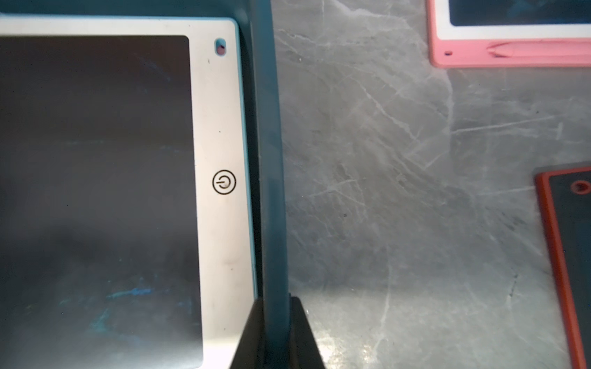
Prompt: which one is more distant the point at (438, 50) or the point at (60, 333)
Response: point at (438, 50)

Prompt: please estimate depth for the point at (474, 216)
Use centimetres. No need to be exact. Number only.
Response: 15

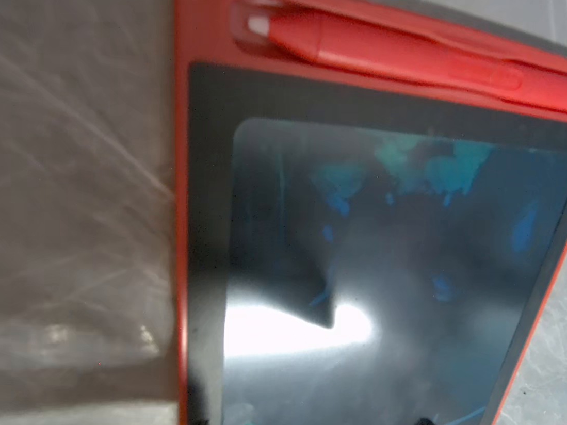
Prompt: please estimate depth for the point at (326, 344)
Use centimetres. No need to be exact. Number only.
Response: 11

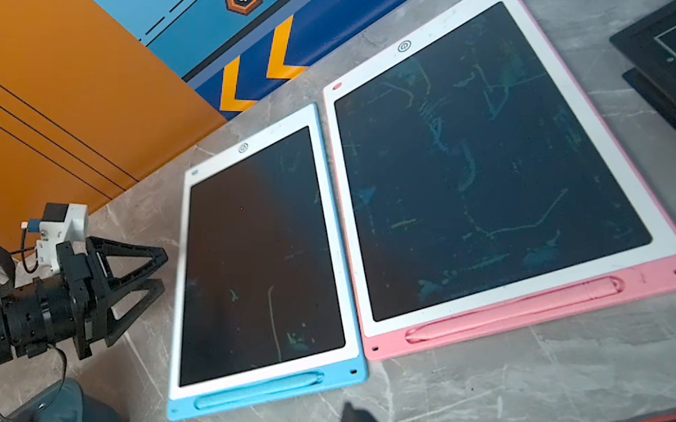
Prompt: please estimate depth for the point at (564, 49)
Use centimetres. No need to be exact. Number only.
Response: 41

